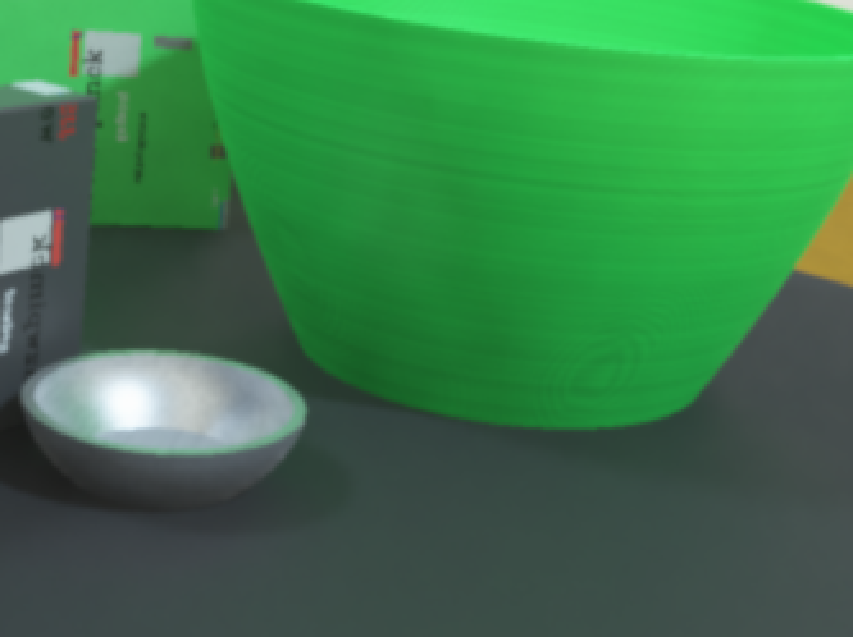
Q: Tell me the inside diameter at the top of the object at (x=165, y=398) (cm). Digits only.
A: 5.6
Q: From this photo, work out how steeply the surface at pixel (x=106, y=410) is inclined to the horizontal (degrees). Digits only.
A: 51
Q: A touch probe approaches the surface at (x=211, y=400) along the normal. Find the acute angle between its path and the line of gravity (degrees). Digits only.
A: 57
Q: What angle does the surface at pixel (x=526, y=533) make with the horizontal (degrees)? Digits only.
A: 0
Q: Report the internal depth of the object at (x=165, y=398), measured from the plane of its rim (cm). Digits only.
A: 1.5
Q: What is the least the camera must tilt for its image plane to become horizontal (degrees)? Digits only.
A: 72
